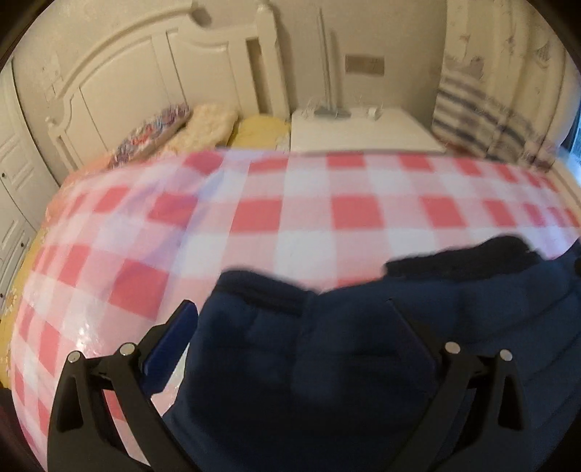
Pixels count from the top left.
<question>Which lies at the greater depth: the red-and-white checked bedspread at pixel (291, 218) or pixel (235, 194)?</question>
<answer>Pixel (235, 194) is further away.</answer>
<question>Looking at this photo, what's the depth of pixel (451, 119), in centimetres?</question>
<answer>55 cm or so.</answer>
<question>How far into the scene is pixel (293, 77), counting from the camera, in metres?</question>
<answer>It's roughly 0.75 m from the lens.</answer>
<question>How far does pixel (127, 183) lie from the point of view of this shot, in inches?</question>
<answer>Approximately 10 in.</answer>
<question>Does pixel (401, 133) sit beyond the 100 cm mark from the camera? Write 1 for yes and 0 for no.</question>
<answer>0</answer>
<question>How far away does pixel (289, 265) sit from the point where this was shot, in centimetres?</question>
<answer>Its depth is about 21 cm.</answer>
